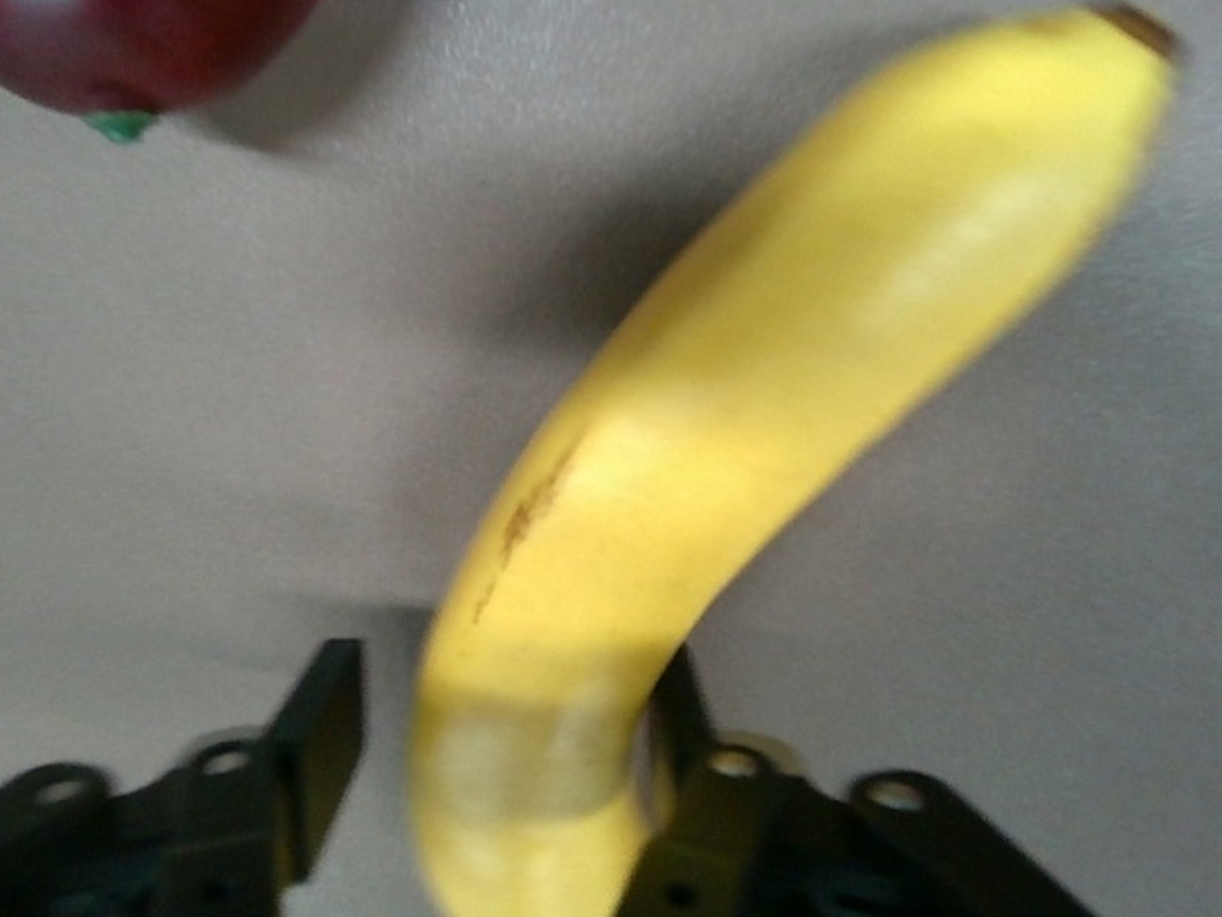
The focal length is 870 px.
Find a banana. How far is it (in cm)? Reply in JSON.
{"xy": [949, 192], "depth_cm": 10.6}
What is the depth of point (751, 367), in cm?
11.4
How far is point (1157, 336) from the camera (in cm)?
14.3
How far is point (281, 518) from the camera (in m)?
0.168
